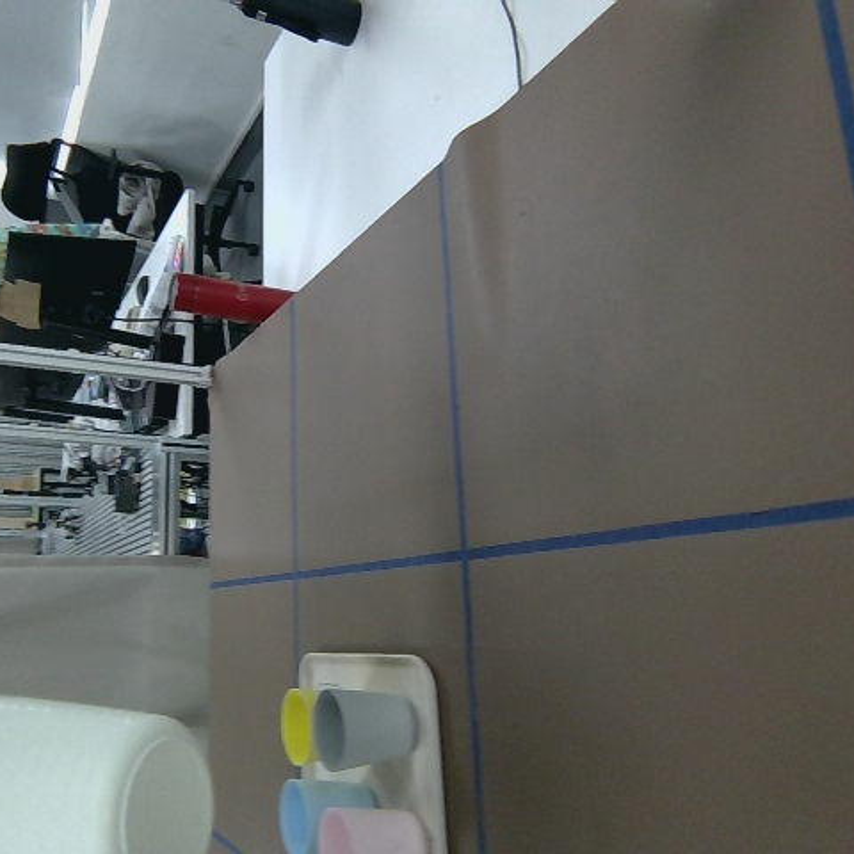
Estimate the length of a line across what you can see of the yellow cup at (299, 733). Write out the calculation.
True span: about 7.5 cm
Endpoints: (299, 689), (299, 765)
Span in the image = 765 - 689 = 76 px
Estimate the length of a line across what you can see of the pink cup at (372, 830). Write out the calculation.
True span: about 9.6 cm
Endpoints: (319, 830), (422, 830)
Span in the image = 422 - 319 = 103 px
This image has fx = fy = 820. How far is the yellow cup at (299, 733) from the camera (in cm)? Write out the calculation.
Depth = focal length * true span / span in the image = 820 * 7.5 / 76 = 80.9 cm
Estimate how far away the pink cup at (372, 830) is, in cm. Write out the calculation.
Depth = focal length * true span / span in the image = 820 * 9.6 / 103 = 76.4 cm
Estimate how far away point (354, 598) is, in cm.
94.2
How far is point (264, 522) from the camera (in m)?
1.23
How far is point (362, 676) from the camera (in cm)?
90.6
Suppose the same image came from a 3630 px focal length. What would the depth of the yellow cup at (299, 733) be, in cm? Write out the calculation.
Depth = focal length * true span / span in the image = 3630 * 7.5 / 76 = 358.2 cm
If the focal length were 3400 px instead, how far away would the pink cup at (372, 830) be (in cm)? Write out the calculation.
Depth = focal length * true span / span in the image = 3400 * 9.6 / 103 = 316.9 cm
